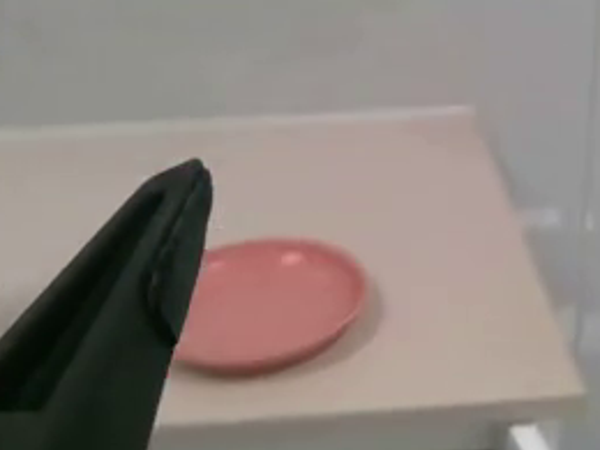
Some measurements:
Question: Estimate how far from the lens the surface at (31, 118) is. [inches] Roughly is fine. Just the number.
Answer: 42

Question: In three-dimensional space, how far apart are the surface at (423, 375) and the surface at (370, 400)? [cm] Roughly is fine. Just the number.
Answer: 4

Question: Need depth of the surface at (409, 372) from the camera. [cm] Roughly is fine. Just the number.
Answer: 51

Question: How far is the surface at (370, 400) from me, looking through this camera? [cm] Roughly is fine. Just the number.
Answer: 49

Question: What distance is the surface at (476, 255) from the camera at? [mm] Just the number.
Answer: 629

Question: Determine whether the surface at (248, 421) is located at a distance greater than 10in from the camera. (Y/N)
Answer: Y

